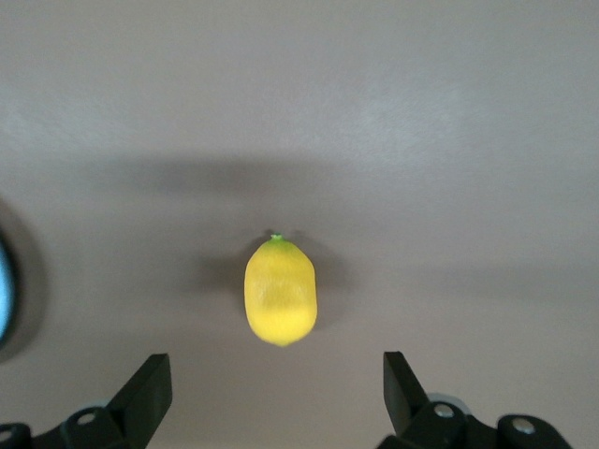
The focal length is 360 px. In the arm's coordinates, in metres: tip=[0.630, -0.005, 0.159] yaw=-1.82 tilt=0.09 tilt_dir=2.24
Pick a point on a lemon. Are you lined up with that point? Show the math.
Lemon: pixel (279, 291)
Where the gripper would land: (295, 274)
Gap right in the image ≈ -0.013 m
Gap up in the image ≈ -0.011 m
Image right, in the arm's axes = (cos(yaw), sin(yaw)) = (cos(-1.82), sin(-1.82)) = (-0.247, -0.969)
Image up, in the arm's axes = (-sin(yaw), cos(yaw)) = (0.969, -0.247)
Move = gap right * image right + gap up * image up = -0.013 * (-0.247, -0.969) + (-0.011) * (0.969, -0.247) = (-0.007, 0.015) m
New position = tip + move = (0.630, -0.005) + (-0.007, 0.015) = (0.623, 0.010) m
Distance to move = sqrt((-0.007)^2 + 0.015^2) = 0.017 m
Lined up (within 0.02 m)? 0.017 < 0.02, so yes
